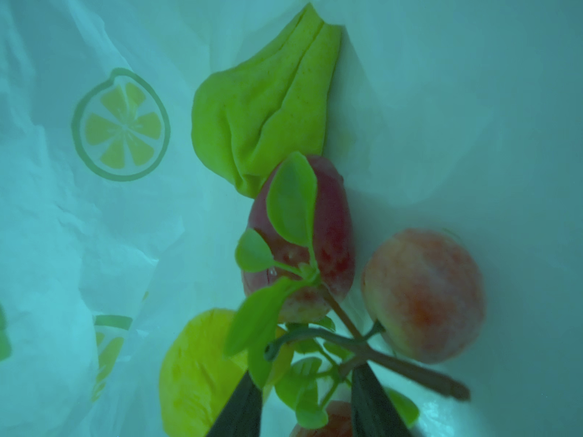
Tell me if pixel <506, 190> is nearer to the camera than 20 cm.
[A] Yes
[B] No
[A]
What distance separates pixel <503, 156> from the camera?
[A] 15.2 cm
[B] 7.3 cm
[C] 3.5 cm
[B]
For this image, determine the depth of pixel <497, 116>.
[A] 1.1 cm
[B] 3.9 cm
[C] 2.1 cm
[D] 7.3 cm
[D]
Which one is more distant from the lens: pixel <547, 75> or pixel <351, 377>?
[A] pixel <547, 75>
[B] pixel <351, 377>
[B]
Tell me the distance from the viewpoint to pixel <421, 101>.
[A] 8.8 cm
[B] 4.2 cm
[A]
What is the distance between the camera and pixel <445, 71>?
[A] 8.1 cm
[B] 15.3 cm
[A]
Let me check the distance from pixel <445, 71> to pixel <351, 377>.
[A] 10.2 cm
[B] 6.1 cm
[A]
